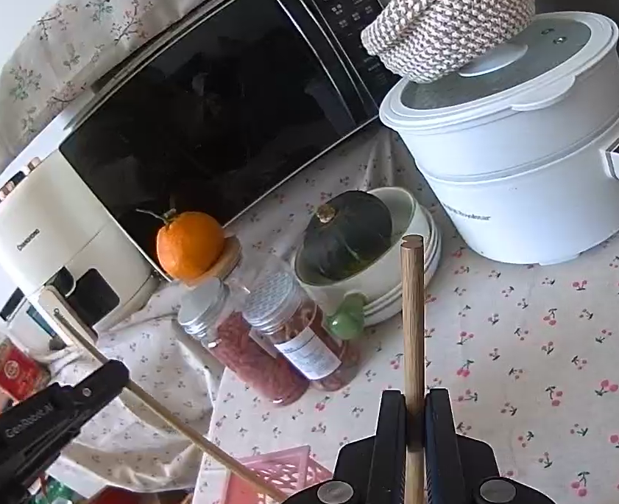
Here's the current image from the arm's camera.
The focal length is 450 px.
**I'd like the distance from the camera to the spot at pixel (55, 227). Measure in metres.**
about 0.620 m

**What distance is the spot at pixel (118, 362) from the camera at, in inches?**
about 10.4 in

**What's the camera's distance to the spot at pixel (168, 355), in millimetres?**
about 661 mm

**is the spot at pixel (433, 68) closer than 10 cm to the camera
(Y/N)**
N

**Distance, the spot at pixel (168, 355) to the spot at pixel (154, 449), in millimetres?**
about 204 mm

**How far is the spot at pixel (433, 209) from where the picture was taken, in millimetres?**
about 574 mm

